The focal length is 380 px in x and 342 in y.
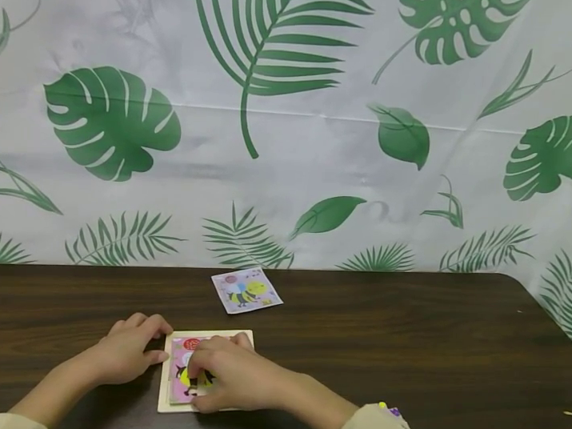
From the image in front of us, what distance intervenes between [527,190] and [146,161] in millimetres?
562

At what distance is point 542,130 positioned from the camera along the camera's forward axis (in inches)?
21.82

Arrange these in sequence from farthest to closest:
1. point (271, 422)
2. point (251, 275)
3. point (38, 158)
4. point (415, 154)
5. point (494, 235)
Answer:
point (494, 235) → point (251, 275) → point (415, 154) → point (38, 158) → point (271, 422)

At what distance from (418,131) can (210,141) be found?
0.264 m

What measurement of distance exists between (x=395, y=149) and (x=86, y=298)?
0.470 m

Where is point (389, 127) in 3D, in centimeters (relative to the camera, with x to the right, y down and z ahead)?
(13.0, -12.0, 49.9)

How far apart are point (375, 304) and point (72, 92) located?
50.8 centimetres

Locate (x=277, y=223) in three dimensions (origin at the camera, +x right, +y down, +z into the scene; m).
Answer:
(-0.014, 0.015, 0.562)

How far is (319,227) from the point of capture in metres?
0.579

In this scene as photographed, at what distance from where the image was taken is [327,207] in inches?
22.14

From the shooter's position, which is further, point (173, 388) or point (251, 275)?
point (251, 275)

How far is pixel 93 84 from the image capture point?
410mm

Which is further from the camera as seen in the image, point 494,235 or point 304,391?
point 494,235

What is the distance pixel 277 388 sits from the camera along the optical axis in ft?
1.105

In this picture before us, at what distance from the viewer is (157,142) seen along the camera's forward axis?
0.453m

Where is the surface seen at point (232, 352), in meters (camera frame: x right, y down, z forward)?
(-0.054, 0.155, 0.375)

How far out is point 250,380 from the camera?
0.343 metres

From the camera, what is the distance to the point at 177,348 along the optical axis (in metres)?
0.449

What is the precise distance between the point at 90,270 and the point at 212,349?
28.7 centimetres

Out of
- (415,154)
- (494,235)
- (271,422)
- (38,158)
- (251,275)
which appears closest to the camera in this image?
(271,422)

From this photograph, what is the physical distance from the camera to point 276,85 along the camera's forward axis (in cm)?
44.2

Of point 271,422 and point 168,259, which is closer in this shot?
point 271,422

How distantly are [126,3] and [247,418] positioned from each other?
0.482 m
